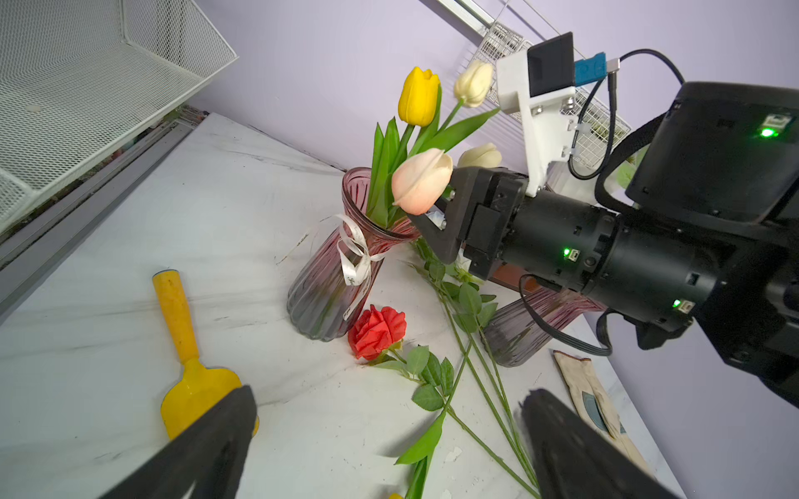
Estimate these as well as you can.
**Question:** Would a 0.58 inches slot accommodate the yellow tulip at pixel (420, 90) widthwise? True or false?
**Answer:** false

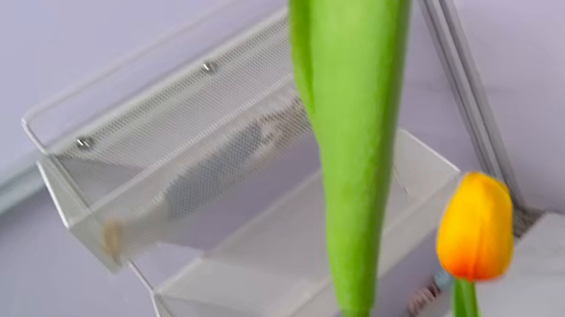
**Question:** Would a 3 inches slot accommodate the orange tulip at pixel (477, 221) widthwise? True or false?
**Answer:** true

